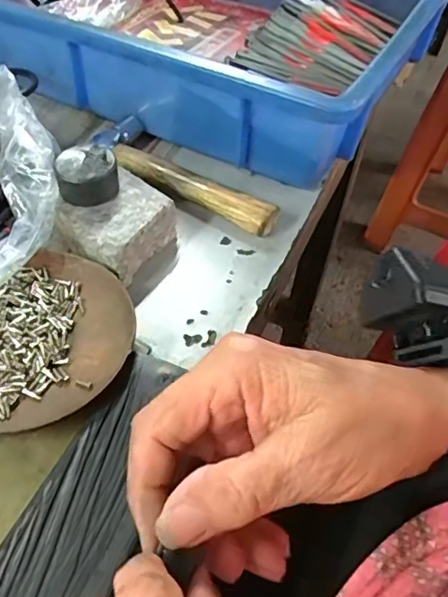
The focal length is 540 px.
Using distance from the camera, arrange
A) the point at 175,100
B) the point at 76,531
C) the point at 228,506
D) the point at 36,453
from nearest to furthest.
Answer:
the point at 228,506 → the point at 76,531 → the point at 36,453 → the point at 175,100

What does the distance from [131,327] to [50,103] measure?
271 mm

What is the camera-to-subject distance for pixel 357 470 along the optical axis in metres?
0.185

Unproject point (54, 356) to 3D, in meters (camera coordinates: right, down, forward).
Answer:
(-0.089, 0.030, 0.272)

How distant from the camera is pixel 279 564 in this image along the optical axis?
0.202m

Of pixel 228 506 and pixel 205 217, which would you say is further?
pixel 205 217

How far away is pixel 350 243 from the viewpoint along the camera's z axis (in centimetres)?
134.7

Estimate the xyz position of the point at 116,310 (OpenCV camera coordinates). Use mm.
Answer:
(-59, 7, 288)

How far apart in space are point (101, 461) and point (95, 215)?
0.149 m

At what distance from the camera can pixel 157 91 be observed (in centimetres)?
38.1

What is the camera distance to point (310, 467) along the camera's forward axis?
179 mm

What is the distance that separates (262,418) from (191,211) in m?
0.207

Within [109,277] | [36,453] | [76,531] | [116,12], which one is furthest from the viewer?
[116,12]

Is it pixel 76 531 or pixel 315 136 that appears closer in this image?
pixel 76 531

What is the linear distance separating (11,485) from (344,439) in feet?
0.493

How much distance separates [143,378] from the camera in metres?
0.265

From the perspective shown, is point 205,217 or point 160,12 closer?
point 205,217

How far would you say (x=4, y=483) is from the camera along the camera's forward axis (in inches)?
9.25

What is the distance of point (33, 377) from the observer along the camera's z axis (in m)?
0.260

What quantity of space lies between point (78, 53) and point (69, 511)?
32.2cm

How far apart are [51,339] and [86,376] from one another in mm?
33

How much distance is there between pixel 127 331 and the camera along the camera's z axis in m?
0.275

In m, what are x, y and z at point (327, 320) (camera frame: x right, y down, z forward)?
(0.212, 0.047, 1.160)
